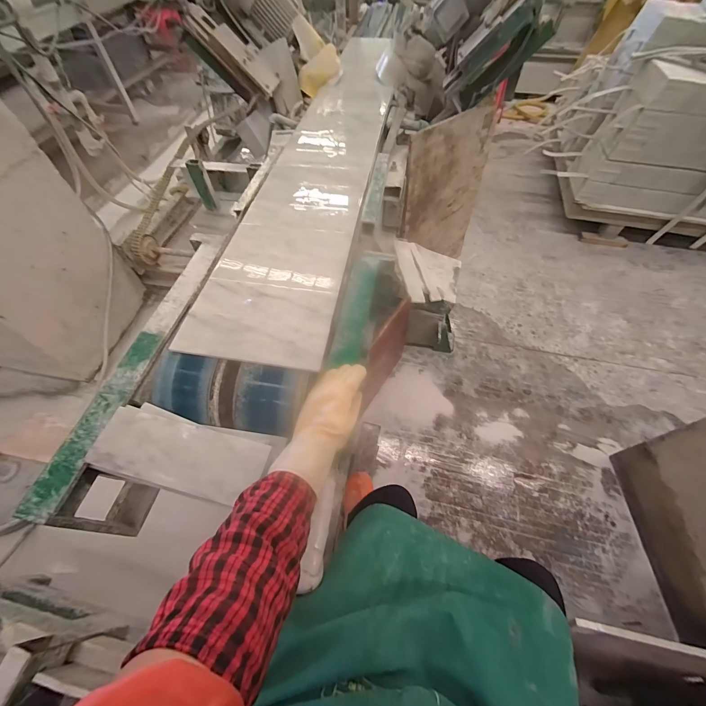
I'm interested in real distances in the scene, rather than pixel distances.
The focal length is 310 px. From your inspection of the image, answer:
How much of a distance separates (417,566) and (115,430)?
560 mm

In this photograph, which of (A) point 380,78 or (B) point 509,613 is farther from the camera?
(A) point 380,78

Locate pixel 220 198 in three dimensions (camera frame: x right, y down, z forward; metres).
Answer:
(-0.585, -0.680, 1.378)

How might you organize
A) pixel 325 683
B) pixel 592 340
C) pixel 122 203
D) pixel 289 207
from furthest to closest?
1. pixel 122 203
2. pixel 592 340
3. pixel 289 207
4. pixel 325 683

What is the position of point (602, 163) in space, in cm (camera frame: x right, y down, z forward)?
(124.0, -94.5, 155.6)

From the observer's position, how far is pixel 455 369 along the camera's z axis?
1.427m

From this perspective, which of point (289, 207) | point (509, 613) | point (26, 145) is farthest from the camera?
point (26, 145)

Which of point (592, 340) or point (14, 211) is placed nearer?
point (14, 211)

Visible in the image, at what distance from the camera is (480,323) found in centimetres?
156.3

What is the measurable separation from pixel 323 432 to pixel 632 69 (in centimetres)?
219.2

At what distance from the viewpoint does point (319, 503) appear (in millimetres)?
484

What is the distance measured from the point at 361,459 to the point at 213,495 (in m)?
0.648

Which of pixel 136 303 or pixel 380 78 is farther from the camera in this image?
pixel 136 303

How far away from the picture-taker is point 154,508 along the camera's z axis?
1207 mm

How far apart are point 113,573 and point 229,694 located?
1.360 metres

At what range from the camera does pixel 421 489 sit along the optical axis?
116.4cm

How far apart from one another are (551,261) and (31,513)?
7.249 ft

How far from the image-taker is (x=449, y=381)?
139.2 centimetres

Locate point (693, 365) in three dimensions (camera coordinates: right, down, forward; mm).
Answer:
(1528, 57, 1404)

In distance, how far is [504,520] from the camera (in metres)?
1.100

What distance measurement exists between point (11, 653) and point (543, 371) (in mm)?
1758

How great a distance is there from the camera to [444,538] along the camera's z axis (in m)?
0.535

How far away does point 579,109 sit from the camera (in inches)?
73.20
